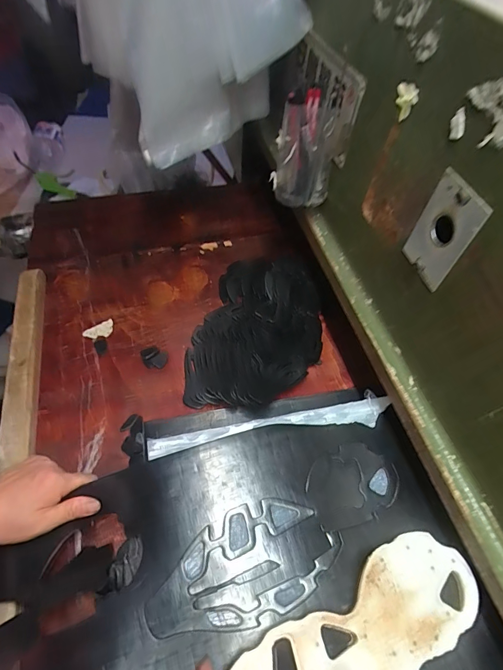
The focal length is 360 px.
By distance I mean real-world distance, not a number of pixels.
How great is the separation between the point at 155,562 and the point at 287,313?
35.5cm

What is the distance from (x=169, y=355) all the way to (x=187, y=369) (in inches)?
1.47

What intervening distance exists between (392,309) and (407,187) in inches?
5.06

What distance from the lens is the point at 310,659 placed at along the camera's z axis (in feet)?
0.95

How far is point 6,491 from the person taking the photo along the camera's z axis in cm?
34.8

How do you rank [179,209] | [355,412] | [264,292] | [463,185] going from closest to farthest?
1. [463,185]
2. [355,412]
3. [264,292]
4. [179,209]

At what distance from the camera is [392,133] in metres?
0.36

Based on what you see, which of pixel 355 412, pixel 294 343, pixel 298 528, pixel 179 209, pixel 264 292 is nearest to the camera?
pixel 298 528

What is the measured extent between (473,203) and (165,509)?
1.268 feet

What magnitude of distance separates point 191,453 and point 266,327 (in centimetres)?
20.4

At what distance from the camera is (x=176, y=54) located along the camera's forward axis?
48.4cm

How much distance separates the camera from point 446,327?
1.090 feet

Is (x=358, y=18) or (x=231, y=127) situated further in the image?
(x=231, y=127)

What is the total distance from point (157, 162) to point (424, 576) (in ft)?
1.84

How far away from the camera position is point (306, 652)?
291 millimetres

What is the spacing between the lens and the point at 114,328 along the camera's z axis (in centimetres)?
54.4

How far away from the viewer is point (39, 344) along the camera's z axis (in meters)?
0.50

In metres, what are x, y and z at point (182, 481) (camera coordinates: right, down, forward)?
(-0.072, 0.152, 0.378)

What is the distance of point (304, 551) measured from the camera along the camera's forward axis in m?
0.35

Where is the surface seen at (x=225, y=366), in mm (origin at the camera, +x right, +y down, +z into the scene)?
(-35, 42, 489)

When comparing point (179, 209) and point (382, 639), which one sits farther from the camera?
point (179, 209)

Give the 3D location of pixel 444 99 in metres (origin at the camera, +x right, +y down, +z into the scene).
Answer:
(0.157, -0.191, 0.296)

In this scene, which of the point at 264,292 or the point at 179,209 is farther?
the point at 179,209
